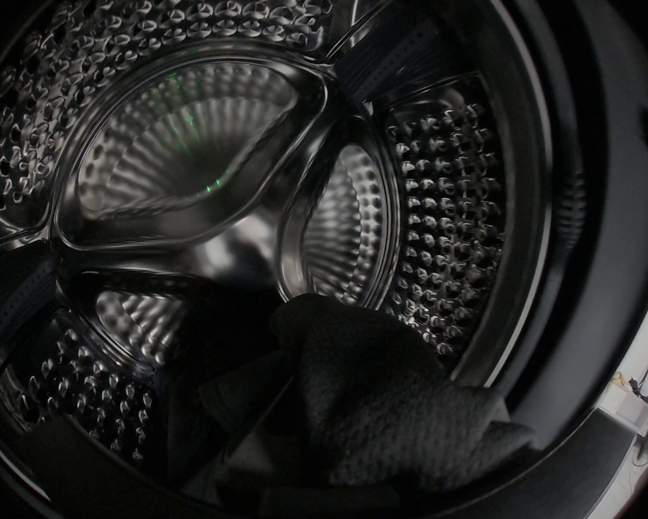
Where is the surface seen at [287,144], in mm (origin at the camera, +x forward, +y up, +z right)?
(195, 129, -40)

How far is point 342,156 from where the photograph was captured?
254 mm

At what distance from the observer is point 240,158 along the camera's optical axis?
0.174 metres

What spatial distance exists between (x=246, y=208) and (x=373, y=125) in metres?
0.230

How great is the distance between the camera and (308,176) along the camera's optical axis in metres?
0.216

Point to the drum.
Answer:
[190,149]

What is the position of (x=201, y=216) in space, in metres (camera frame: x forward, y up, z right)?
(0.172, 0.044, -0.123)

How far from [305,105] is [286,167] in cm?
9.6

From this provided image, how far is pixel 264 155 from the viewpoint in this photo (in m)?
0.183

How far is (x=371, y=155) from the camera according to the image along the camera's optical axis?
0.276m

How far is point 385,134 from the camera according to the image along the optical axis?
0.257 m

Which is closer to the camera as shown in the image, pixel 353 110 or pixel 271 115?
pixel 271 115

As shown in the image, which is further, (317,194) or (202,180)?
(317,194)

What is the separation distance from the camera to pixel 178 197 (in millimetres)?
160

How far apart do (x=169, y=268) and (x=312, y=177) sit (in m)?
0.190

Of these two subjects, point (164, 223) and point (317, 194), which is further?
point (317, 194)

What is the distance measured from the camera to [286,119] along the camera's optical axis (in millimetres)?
193

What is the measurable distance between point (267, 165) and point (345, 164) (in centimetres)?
12.5
